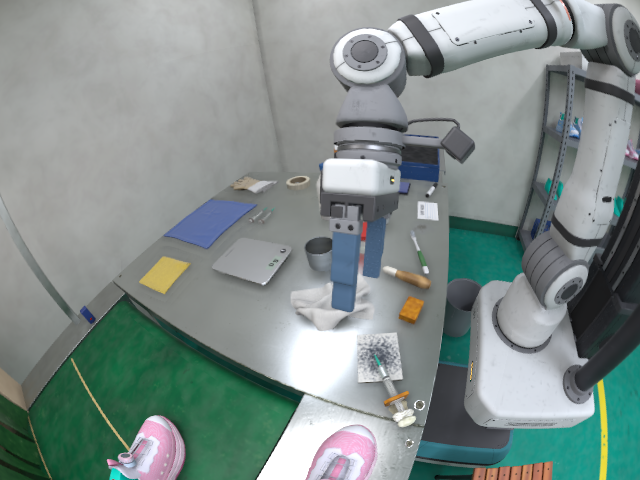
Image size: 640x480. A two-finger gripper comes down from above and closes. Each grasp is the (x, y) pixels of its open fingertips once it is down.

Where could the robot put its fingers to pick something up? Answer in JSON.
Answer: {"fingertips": [[389, 431], [411, 390]]}

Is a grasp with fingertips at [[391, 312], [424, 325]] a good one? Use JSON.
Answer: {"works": true}

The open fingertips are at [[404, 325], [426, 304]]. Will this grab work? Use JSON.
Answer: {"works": true}

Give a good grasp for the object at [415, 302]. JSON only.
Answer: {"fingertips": [[399, 307], [423, 316]]}

